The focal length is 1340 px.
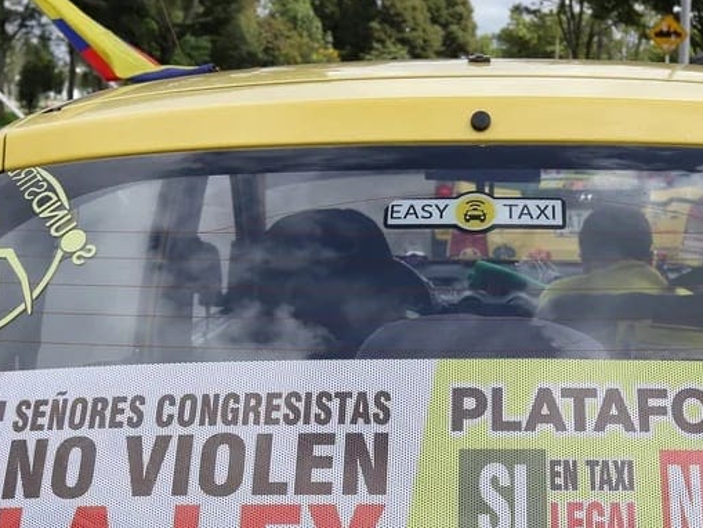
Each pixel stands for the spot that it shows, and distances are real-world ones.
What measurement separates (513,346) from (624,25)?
4248 centimetres

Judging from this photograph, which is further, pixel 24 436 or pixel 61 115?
pixel 61 115

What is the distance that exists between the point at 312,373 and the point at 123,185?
0.38m

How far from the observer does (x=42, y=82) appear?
52.7 meters

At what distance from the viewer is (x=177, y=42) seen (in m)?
44.8

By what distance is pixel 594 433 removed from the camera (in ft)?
4.95

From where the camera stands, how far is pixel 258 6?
64.5 metres

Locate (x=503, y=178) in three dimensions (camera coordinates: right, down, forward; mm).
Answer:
(195, -109, 1702)

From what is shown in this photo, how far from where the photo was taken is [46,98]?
173ft

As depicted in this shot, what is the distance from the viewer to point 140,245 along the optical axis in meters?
1.78

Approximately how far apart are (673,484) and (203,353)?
0.58 metres

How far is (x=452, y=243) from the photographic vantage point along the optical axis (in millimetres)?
1848

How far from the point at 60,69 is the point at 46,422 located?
52.9 m

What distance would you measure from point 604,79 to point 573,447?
72 cm

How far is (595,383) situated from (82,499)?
0.61m

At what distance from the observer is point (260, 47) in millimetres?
54962

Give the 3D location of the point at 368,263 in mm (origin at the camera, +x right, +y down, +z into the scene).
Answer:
(22, -1, 1756)

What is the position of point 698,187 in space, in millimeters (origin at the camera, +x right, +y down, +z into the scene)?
(454, -101, 1723)

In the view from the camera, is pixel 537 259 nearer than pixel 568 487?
No

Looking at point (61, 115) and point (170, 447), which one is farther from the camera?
point (61, 115)

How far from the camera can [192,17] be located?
4704cm
